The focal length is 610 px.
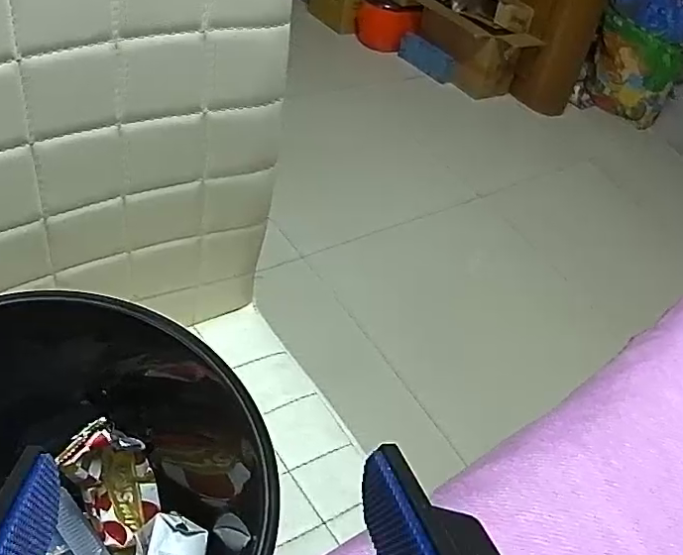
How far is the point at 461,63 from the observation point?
200.5 cm

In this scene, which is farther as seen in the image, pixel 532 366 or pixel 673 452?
pixel 532 366

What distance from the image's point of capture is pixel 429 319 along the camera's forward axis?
4.239ft

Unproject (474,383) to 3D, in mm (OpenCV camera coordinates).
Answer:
(273, 206, 1205)

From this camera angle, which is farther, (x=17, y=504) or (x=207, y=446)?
(x=207, y=446)

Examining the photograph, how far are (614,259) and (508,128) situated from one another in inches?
22.95

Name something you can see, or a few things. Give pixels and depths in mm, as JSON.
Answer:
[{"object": "pink tablecloth", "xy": [658, 472], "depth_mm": 225}]

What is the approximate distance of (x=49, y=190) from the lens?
39.4cm

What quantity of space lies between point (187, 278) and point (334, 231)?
891mm

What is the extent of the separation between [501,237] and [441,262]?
22.0 cm

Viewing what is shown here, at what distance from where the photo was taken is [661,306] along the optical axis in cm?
151.1

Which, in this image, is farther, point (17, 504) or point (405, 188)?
point (405, 188)

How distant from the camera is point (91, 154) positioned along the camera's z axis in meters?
0.396

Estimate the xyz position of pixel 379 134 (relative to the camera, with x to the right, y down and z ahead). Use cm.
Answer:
(11.8, -41.2, 174.2)

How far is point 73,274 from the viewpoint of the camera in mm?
459

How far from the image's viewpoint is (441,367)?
3.985ft

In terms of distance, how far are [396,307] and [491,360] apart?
0.759 ft

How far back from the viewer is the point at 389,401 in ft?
3.724
